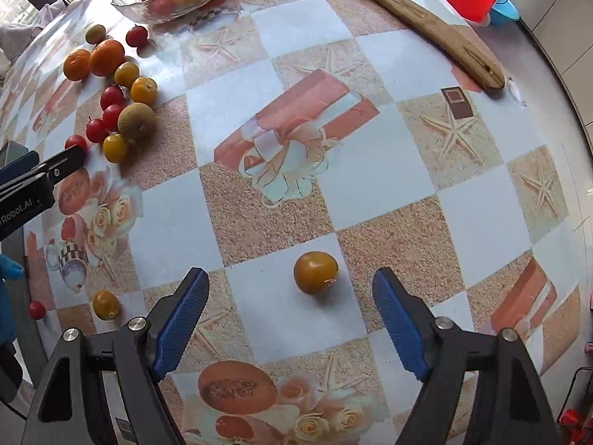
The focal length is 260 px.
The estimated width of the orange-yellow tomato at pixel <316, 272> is 2.3 cm.
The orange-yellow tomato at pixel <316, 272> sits 11.8 cm from the camera.
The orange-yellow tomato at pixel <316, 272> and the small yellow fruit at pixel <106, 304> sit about 14.2 cm from each other.
